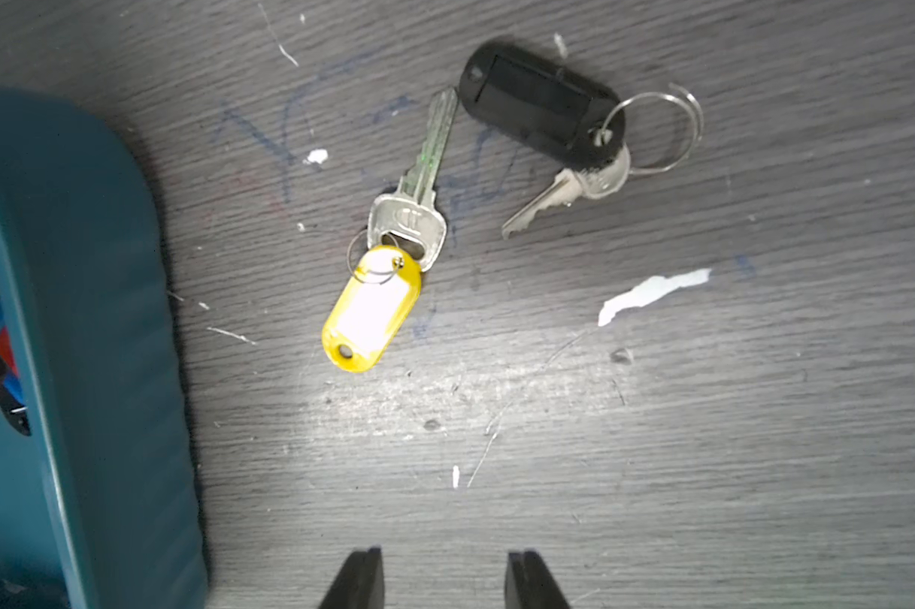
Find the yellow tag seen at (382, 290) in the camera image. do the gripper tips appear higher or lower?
Lower
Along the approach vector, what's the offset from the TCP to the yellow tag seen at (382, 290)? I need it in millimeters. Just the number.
86
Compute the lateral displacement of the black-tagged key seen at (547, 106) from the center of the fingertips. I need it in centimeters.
2.3 to the right
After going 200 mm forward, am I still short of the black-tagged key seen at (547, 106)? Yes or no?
No
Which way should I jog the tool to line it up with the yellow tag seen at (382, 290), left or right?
left
